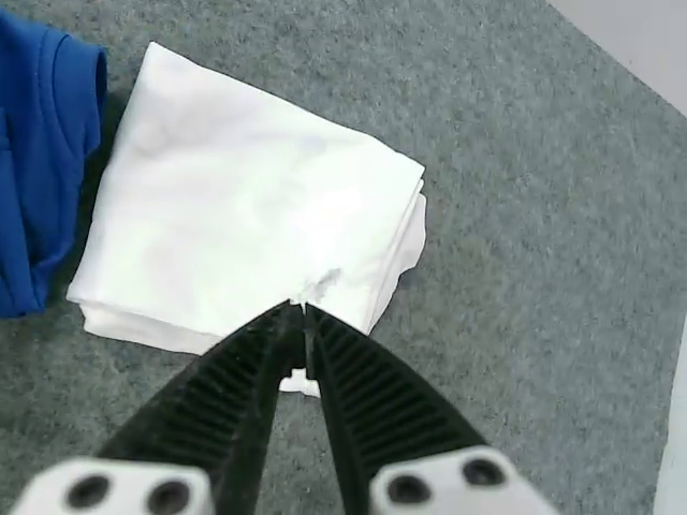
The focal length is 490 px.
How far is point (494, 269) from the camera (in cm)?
35.1
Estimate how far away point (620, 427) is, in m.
0.387
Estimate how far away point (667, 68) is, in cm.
40.2
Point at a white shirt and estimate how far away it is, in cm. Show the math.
Position in the image: (237, 193)
Endpoints: (102, 180), (395, 285)
Size in the image = √((395 - 102)² + (285 - 180)²) = 311 px
Physical size ≈ 16.6 cm
Depth = focal length · physical size / size in the image = 490 · 16.6 / 311 = 26.2 cm
